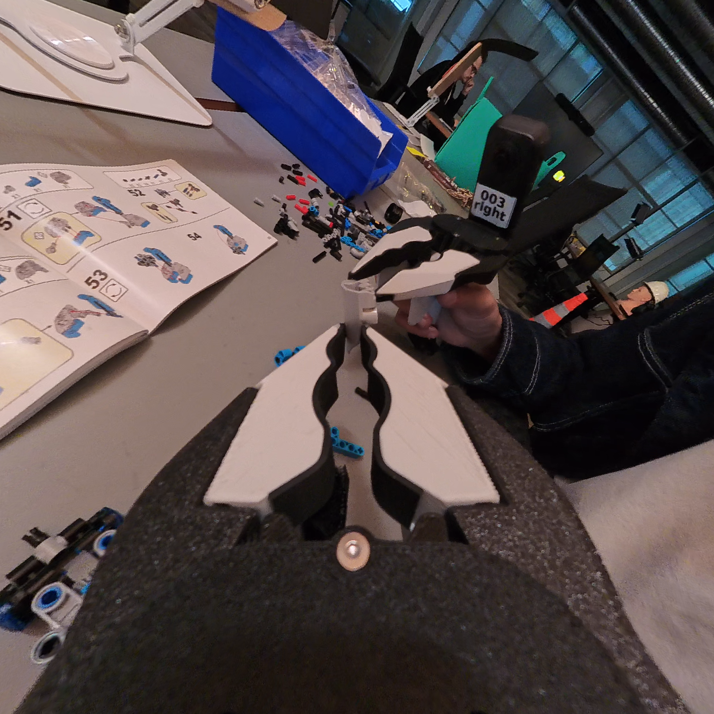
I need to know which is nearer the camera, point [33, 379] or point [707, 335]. Point [33, 379] is closer to the camera.
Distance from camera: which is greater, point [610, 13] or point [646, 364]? I'd go with point [610, 13].
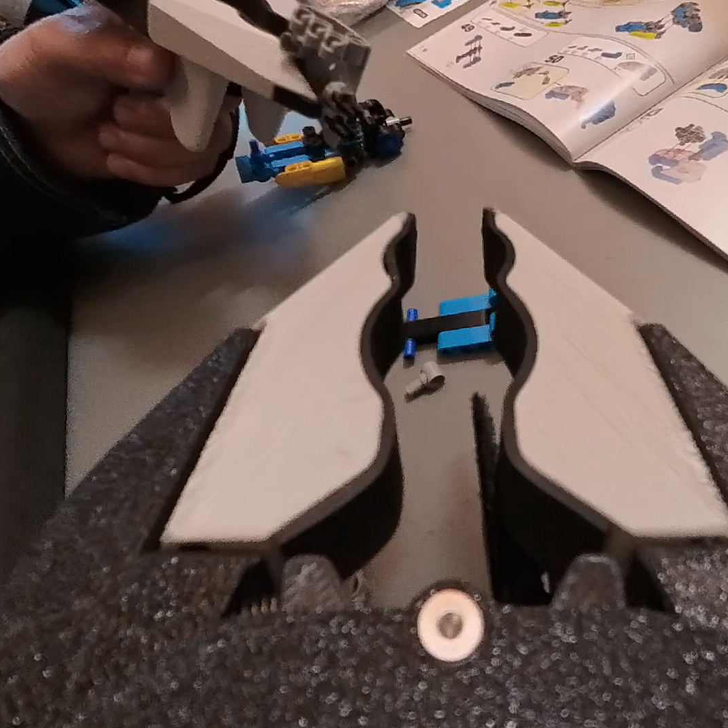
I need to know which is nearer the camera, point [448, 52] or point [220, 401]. Point [220, 401] is closer to the camera.
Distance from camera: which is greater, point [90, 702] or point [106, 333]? I'd go with point [106, 333].
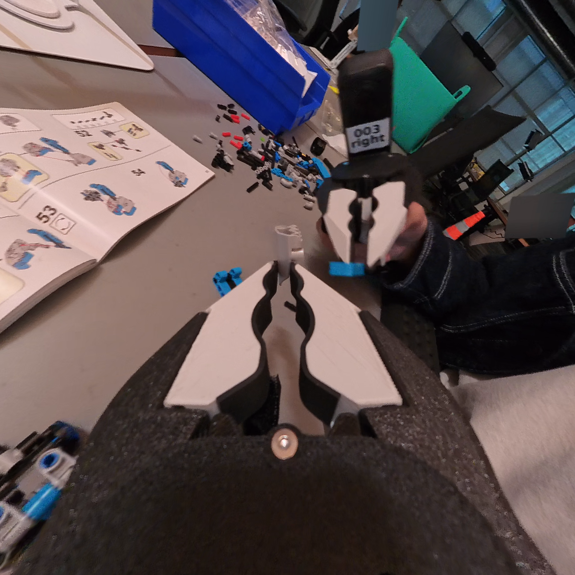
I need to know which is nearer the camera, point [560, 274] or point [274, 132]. Point [560, 274] is closer to the camera.
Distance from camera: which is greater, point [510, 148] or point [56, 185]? I'd go with point [510, 148].
